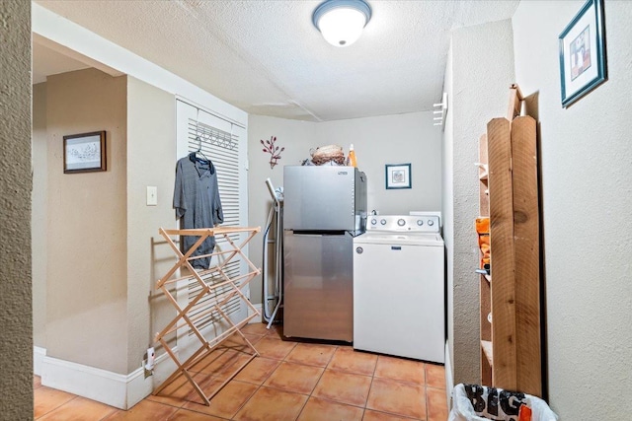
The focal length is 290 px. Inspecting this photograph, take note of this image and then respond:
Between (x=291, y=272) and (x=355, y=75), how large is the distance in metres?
1.66

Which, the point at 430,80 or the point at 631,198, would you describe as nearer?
the point at 631,198

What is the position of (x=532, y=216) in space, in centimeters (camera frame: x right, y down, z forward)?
(78, 2, 105)

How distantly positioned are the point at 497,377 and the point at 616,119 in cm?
92

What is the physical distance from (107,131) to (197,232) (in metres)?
0.83

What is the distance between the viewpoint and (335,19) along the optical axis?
54.8 inches

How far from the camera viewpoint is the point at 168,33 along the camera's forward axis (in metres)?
1.58

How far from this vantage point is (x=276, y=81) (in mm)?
2217

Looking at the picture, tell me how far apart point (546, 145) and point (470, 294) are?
0.82 m

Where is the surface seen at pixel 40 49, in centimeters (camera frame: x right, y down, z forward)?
(-151, -89, 161)

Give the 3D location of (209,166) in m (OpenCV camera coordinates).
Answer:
(-0.85, -0.36, 2.34)

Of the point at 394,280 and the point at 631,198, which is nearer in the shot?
the point at 631,198

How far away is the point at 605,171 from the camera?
69cm

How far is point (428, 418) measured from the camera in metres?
1.58

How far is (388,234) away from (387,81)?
1282 mm

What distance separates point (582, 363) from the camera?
791mm

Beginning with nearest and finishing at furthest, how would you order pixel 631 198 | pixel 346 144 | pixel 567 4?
1. pixel 631 198
2. pixel 567 4
3. pixel 346 144

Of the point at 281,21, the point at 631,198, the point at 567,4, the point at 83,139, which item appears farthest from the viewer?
the point at 83,139

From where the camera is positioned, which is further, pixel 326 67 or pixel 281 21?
pixel 326 67

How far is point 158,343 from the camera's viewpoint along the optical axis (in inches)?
75.4

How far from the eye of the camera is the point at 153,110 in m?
1.91

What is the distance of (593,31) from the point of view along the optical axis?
2.34 ft

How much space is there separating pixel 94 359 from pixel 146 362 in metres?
0.31
